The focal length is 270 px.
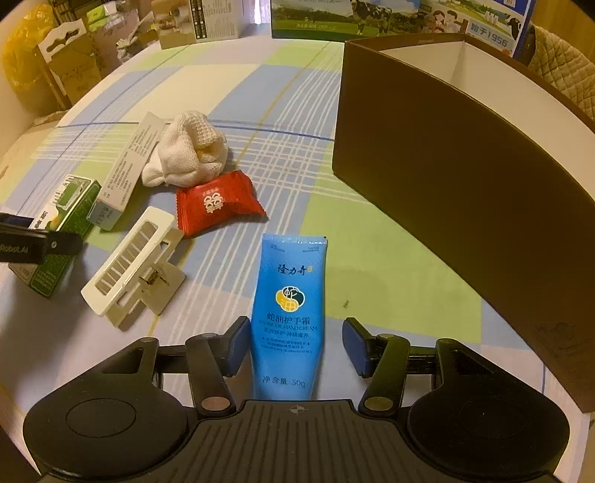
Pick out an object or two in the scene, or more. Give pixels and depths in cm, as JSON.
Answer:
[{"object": "white hair clip", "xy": [130, 263], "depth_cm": 16.4}, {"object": "white cloth", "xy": [189, 152], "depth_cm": 18.3}, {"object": "tall open brown box", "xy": [446, 185], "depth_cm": 14.8}, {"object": "blue hand cream tube", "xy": [288, 308], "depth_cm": 13.8}, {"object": "red packet", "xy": [219, 207], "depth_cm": 19.2}]

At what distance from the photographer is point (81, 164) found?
0.842ft

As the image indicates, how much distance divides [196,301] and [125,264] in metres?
0.056

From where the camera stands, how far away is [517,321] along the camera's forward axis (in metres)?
0.154

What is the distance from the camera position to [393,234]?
20.4cm

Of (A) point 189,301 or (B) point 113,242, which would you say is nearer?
(A) point 189,301

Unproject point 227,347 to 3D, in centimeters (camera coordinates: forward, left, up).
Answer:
(10.0, 2.6, -3.5)

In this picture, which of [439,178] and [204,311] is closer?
[439,178]

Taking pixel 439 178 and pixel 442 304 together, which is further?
pixel 442 304

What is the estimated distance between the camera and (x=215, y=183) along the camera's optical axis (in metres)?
0.196

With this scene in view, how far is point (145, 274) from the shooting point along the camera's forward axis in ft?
0.534

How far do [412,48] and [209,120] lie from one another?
226 mm

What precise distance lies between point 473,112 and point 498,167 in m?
0.031

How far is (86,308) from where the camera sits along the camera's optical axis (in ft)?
0.556

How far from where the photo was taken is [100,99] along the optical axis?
343 millimetres

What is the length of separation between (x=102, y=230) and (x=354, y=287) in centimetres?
21.9

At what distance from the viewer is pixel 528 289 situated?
13.3cm

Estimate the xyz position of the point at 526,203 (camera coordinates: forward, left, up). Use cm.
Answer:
(10.8, -12.1, 2.8)
